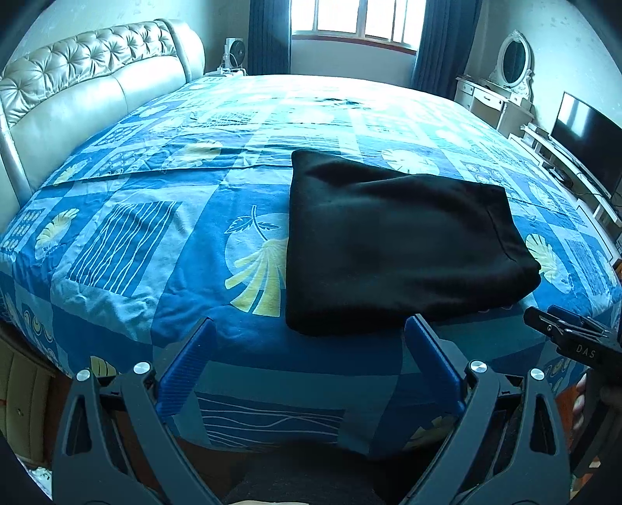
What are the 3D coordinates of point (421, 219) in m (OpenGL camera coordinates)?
(0.114, 0.033, -0.227)

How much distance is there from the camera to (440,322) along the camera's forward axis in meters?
0.192

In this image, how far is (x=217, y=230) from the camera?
25.9 centimetres

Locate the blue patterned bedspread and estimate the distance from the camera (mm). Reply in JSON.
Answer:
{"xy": [155, 232], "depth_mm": 257}

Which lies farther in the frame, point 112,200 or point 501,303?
point 112,200

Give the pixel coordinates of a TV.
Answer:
(583, 128)

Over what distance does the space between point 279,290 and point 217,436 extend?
0.181 metres

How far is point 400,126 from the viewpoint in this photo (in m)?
0.566

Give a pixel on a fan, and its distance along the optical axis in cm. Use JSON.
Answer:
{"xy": [235, 53], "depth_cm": 176.3}

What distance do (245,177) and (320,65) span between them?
2824mm

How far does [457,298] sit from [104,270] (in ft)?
1.215

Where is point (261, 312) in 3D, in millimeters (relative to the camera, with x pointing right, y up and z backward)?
(-41, -52, -194)

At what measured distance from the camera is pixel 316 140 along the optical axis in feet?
1.457

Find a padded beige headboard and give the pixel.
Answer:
(78, 89)

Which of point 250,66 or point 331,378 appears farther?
point 250,66

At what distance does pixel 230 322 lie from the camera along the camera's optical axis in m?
0.186

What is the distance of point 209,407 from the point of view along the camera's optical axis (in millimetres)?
180

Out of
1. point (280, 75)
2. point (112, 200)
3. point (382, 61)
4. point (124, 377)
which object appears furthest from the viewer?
point (382, 61)

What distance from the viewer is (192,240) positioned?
24.8cm

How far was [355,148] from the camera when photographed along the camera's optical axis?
426mm

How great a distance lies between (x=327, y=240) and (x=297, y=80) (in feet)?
3.930
